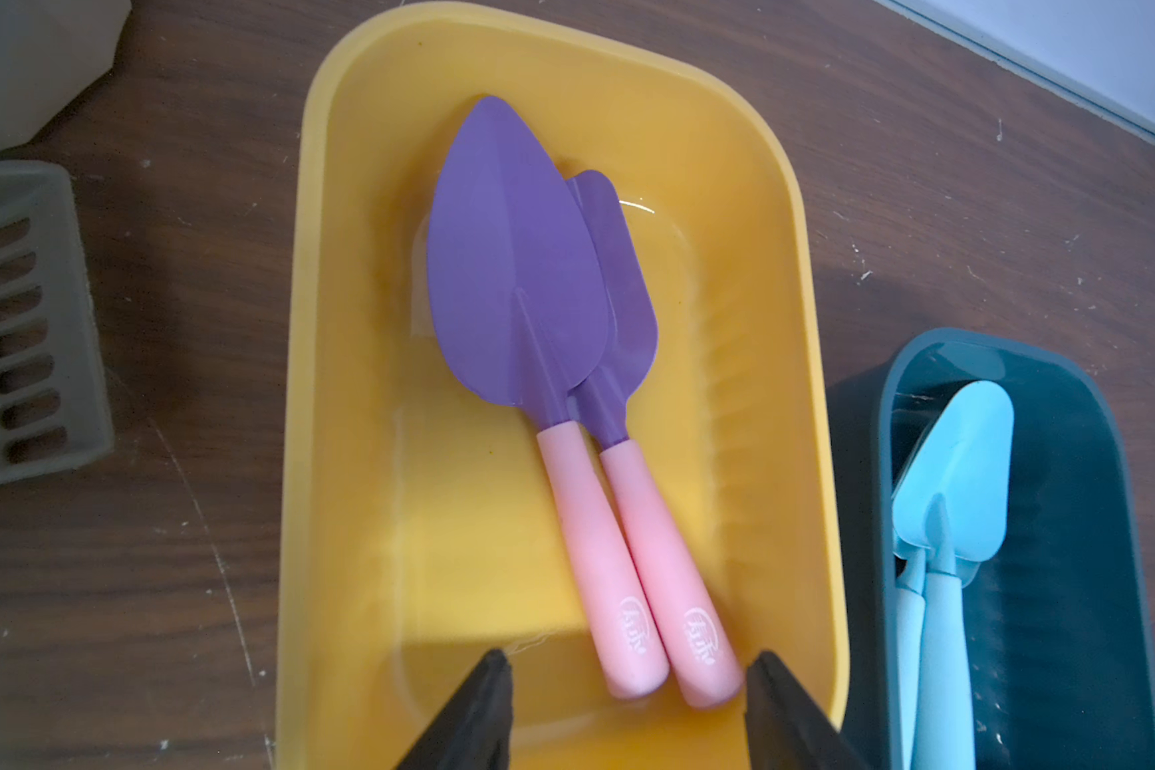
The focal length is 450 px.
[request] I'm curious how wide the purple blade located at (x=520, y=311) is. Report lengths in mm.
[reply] 63
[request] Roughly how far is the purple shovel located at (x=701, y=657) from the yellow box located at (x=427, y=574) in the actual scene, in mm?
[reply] 106
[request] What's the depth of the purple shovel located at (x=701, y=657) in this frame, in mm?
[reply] 156
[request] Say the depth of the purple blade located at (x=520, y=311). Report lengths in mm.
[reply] 173
